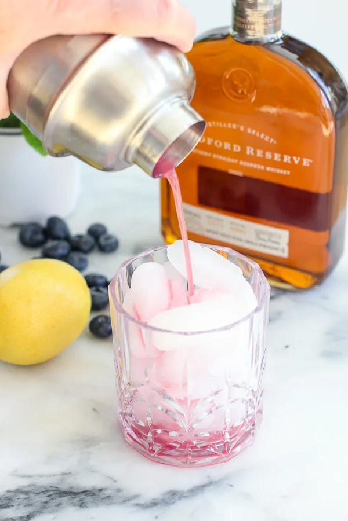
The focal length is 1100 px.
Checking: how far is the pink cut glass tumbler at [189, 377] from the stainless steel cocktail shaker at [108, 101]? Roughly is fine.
That's roughly 16 centimetres.
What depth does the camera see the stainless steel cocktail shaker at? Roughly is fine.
59 centimetres or so.
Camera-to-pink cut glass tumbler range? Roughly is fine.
About 62 centimetres.
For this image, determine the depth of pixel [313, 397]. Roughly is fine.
I'd say 70 centimetres.
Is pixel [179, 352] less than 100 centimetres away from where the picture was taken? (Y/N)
Y
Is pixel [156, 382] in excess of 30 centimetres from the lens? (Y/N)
Y
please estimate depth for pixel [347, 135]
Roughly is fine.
Estimated at 76 centimetres.
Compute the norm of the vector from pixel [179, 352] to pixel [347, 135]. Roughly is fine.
My estimate is 23 centimetres.
